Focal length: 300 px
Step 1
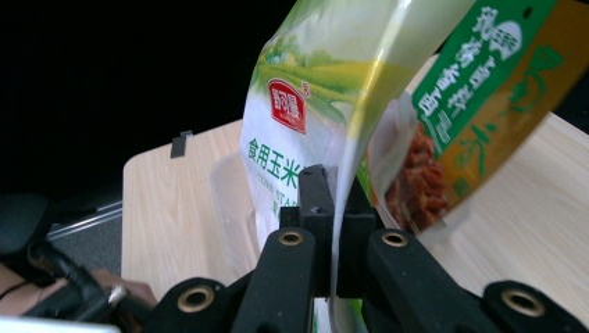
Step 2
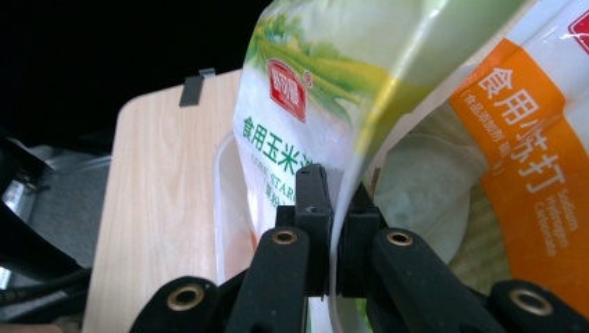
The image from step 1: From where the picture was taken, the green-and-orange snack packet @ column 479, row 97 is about 0.234 meters away.
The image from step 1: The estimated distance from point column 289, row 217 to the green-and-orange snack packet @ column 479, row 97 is 0.219 meters.
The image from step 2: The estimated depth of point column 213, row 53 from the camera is 0.811 meters.
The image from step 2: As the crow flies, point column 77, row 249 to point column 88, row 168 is 0.325 meters.
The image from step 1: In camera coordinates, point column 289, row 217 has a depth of 0.087 meters.
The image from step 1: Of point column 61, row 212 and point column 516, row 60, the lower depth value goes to point column 516, row 60.
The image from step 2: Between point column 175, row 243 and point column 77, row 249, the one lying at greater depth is point column 77, row 249.
